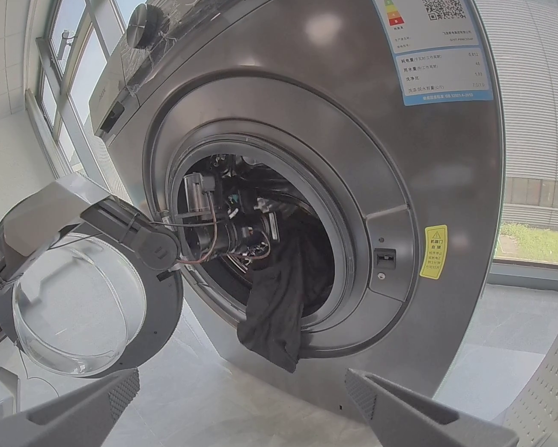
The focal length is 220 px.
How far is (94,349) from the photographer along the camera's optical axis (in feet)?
0.985

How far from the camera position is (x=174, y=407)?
487 millimetres

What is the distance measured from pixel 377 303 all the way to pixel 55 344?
58.1cm

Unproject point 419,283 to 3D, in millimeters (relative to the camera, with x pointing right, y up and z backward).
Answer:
(141, -54, -200)

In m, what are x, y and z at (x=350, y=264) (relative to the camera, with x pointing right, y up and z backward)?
(0.078, -0.042, -0.239)

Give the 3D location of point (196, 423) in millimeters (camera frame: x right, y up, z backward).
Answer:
(-210, -555, -437)

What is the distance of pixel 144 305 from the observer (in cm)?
38.5

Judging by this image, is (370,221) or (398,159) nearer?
(398,159)

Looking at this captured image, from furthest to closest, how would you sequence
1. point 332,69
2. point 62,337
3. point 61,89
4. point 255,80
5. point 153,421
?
point 61,89 → point 153,421 → point 62,337 → point 255,80 → point 332,69

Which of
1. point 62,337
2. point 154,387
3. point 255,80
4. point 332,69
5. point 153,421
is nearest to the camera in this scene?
point 332,69

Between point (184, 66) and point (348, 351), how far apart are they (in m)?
0.428

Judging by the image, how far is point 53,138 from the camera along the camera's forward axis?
227.6 cm

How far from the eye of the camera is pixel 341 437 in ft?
1.201

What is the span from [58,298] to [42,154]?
400.1cm

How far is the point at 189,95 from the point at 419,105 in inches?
8.98

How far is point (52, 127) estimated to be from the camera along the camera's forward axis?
2203 mm

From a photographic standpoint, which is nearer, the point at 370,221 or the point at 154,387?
the point at 370,221

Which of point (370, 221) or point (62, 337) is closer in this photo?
point (370, 221)

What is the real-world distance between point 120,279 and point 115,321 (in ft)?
0.276

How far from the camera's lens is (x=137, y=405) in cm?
49.1

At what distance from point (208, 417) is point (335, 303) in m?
0.535

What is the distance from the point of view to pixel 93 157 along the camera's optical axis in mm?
1910

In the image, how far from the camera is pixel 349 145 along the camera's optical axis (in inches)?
7.31
